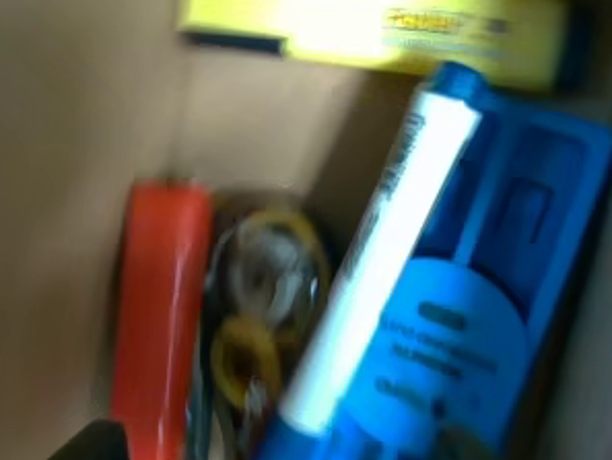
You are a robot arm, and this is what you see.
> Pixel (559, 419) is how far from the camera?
0.170m
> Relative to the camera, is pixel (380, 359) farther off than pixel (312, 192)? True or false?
False
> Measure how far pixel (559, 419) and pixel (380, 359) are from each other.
0.046m
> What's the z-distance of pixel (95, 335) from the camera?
0.199m
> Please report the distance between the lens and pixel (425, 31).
0.182m
